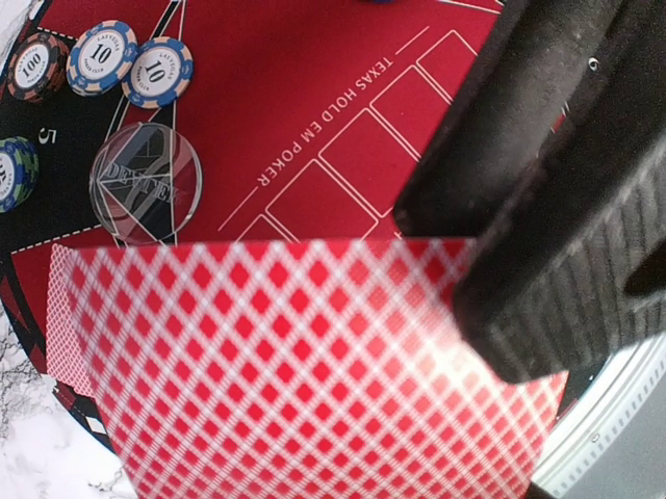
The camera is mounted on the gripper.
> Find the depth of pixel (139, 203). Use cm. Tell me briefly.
That's 15.2 centimetres.
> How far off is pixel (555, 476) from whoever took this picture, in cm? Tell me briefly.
About 24.4 centimetres.
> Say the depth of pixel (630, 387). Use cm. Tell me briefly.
It's about 24.0 centimetres away.
